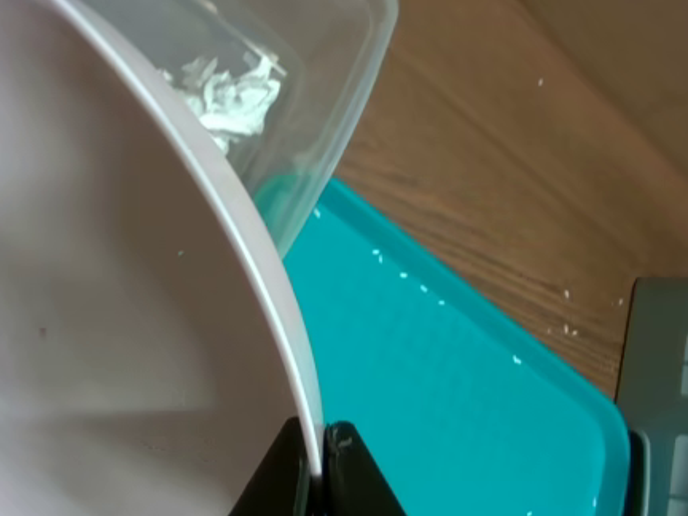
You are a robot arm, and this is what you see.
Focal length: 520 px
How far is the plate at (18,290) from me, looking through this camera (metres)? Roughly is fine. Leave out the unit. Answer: 0.11
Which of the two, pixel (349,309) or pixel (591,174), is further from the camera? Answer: pixel (591,174)
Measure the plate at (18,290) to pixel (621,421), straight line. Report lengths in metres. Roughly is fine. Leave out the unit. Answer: 0.50
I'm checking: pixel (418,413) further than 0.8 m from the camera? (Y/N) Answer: N.
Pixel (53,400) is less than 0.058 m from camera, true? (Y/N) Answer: N.
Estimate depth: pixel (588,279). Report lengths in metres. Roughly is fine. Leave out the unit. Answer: 0.51
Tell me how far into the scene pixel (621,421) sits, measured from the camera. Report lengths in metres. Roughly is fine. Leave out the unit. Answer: 0.47
